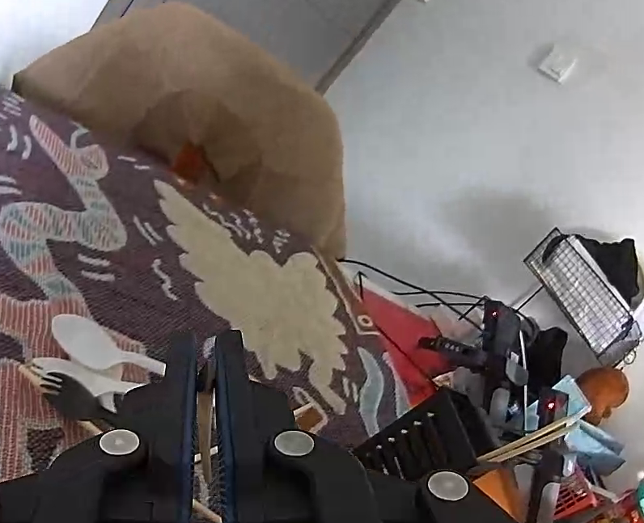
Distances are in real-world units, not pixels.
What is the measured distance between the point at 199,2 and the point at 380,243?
1.01 meters

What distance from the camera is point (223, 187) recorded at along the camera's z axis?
780 millimetres

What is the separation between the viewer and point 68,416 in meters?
0.26

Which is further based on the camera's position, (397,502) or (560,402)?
(560,402)

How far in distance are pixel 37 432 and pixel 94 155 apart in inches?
13.36

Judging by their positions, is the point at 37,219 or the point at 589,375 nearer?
the point at 37,219

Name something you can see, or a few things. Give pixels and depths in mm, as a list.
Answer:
- spoon [94,343]: 294 mm

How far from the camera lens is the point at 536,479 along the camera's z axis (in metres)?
0.60

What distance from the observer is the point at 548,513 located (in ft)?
1.88

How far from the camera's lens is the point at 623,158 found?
0.96 m

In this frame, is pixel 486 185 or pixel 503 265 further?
pixel 486 185

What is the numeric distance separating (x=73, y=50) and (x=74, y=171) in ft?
0.95

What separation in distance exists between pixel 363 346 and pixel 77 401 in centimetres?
41.4

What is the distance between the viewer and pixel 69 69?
59.5cm

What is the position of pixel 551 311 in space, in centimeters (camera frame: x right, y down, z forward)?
(49.9, 11.3, 99.1)

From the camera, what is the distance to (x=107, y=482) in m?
0.07

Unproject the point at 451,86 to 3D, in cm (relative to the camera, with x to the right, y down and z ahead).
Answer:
(41.2, -50.8, 141.1)

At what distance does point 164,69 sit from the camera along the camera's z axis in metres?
0.68
